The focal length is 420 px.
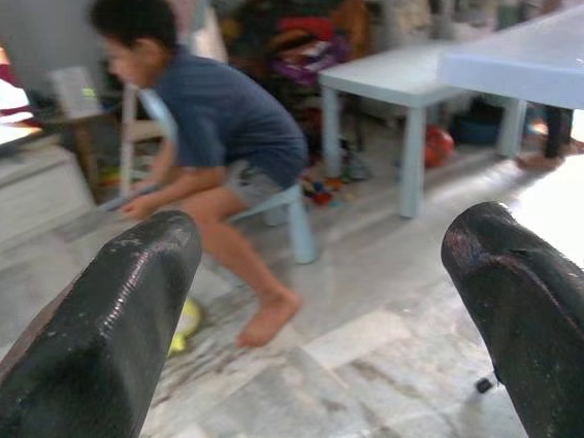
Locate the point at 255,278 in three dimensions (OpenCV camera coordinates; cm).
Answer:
(-9.4, 15.4, 108.6)

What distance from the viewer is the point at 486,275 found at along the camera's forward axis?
82mm

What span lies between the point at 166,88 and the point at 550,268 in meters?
0.96

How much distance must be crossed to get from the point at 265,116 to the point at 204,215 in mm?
303

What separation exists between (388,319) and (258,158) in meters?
0.54

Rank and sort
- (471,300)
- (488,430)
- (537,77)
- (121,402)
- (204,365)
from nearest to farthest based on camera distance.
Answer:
(121,402) < (471,300) < (537,77) < (488,430) < (204,365)

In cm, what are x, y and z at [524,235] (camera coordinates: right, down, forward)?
(4.4, 0.3, 7.9)

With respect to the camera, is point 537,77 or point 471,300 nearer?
point 471,300

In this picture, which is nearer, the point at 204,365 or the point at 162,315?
the point at 162,315

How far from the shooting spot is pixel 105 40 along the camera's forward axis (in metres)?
0.91

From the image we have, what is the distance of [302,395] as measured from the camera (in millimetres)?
952

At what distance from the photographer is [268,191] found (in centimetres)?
112.3

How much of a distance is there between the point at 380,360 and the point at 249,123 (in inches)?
26.12

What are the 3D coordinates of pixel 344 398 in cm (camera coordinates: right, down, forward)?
(11.6, 40.0, 93.4)

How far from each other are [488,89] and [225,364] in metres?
0.85

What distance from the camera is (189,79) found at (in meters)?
0.94

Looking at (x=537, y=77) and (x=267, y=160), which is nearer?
(x=537, y=77)

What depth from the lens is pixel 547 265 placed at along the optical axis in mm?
69

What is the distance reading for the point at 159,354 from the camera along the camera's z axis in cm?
8.1

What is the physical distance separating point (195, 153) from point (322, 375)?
594 millimetres

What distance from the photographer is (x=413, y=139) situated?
4.335 ft

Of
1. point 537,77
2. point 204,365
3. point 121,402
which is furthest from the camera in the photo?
point 204,365

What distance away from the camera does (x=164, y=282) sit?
8.0 cm
